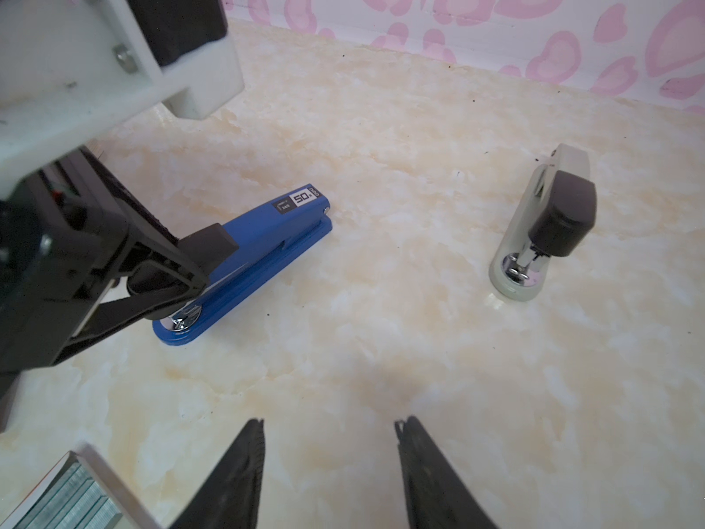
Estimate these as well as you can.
real distance the blue stapler at x=263, y=243 to the point at x=578, y=254 = 25.6 cm.
real distance the point at x=138, y=38 to the point at x=579, y=69 = 53.0 cm.
real distance the point at x=473, y=136 to the point at x=404, y=287 = 20.4 cm.
real distance the point at x=659, y=188 to the point at x=2, y=505 = 54.7 cm.
distant one of the point at x=473, y=136, the blue stapler at x=263, y=243 = The point at x=473, y=136.
depth diff the point at x=2, y=505 - the point at x=138, y=38 = 6.8 cm.
the point at x=404, y=287 depth estimate = 23.2 cm.
farther from lens, the point at x=578, y=254 or the point at x=579, y=69 = The point at x=579, y=69.
